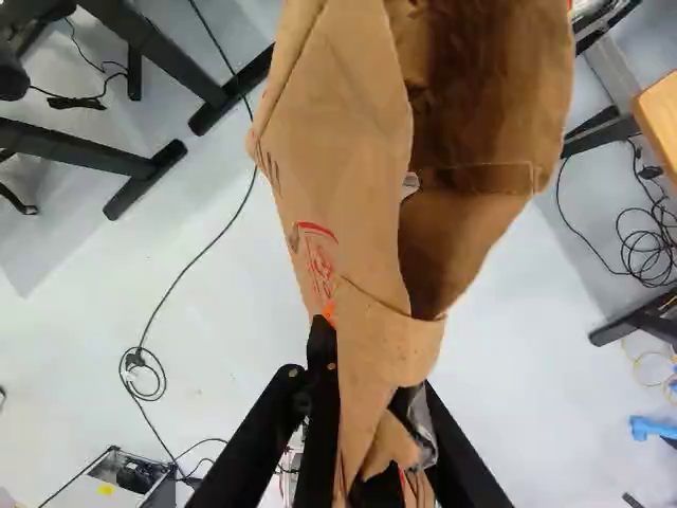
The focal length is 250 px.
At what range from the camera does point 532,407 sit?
127.1cm

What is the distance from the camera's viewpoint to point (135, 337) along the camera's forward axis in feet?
4.698

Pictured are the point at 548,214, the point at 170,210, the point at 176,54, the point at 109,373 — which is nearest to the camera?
the point at 176,54

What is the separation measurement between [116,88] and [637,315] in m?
2.818

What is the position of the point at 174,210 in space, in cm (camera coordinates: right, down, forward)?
(-91.5, -28.9, 132.2)

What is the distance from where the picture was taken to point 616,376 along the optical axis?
1.213m

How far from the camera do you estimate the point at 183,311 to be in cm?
138.1

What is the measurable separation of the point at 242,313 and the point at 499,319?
1.305m

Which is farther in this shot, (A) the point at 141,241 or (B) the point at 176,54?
(A) the point at 141,241

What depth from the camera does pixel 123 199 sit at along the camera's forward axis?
132.2 cm

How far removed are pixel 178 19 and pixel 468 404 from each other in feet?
7.993

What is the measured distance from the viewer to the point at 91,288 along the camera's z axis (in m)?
1.430

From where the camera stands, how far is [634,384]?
47.66 inches

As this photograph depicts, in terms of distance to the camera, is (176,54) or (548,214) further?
(548,214)

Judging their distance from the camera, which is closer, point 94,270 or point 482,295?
point 482,295

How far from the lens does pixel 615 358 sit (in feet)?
3.946

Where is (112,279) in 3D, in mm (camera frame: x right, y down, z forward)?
(-1329, 85, 1408)

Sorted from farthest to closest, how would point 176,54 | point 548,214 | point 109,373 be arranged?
point 109,373 → point 548,214 → point 176,54

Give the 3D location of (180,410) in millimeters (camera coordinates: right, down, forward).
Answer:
(-976, 846, 1457)

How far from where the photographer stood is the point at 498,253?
3.871 feet

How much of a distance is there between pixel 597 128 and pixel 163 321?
2.086 metres

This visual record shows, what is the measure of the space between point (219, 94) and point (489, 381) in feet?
6.198

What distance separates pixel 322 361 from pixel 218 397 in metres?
1.634
